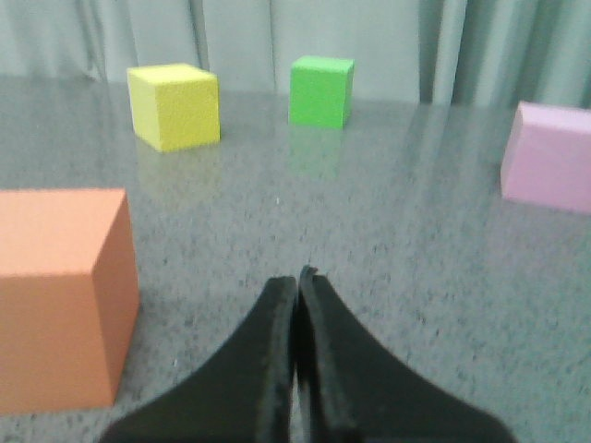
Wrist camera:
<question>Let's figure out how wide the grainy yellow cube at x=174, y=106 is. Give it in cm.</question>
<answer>8.2 cm.</answer>
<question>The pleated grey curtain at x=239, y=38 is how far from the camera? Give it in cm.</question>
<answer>59.3 cm.</answer>
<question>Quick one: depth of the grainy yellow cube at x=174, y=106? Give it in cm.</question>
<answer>39.8 cm.</answer>
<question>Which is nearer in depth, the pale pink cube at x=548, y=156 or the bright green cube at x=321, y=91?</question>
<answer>The pale pink cube.</answer>
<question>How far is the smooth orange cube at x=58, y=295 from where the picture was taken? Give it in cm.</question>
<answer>15.1 cm.</answer>
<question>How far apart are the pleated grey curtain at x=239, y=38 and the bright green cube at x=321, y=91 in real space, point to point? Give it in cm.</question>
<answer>18.0 cm.</answer>
